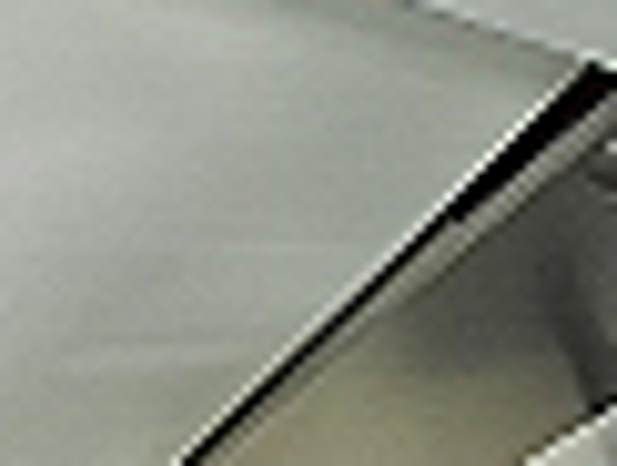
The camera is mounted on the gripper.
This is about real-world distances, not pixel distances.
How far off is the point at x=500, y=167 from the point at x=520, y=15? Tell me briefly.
roughly 16.8 centimeters
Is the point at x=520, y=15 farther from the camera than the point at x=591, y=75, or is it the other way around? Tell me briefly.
The point at x=591, y=75 is the more distant one.
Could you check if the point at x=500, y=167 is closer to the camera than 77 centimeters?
Yes.
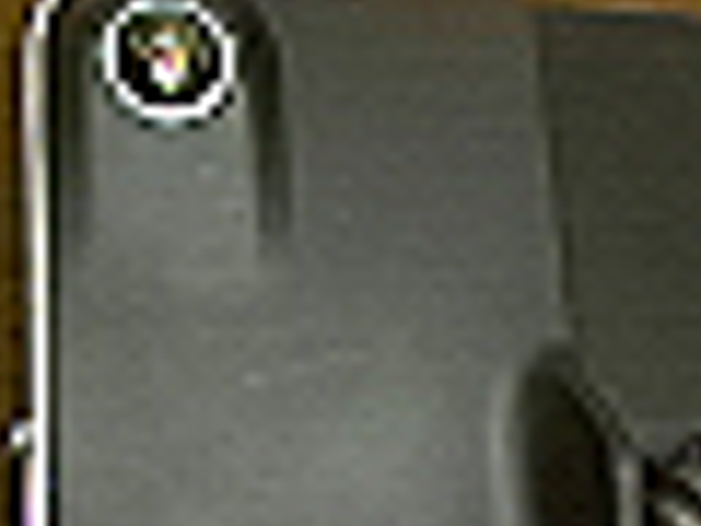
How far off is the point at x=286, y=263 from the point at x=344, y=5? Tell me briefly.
roughly 12.4 centimeters
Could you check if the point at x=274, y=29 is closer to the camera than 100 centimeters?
Yes.
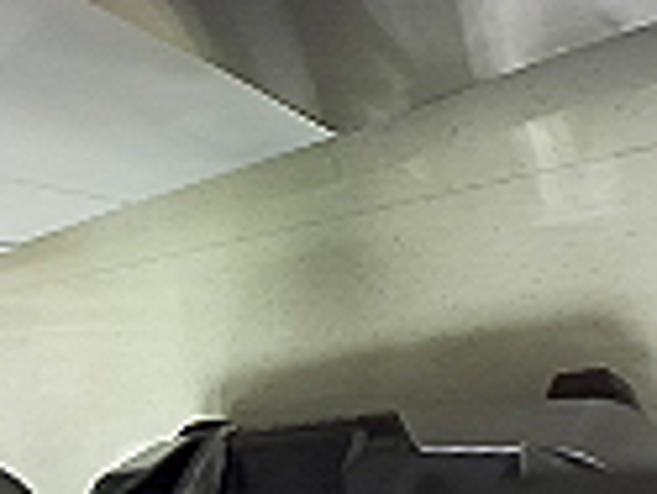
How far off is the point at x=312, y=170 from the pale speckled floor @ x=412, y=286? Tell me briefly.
roughly 26.4 centimeters
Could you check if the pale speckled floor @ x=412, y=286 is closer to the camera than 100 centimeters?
Yes.
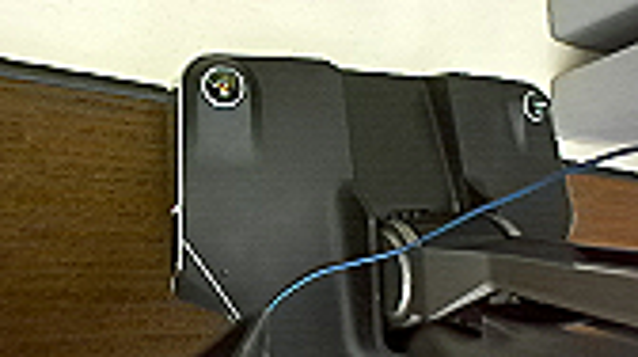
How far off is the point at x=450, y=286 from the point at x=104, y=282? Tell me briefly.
roughly 55.6 centimeters
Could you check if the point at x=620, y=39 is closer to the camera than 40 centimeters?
No.
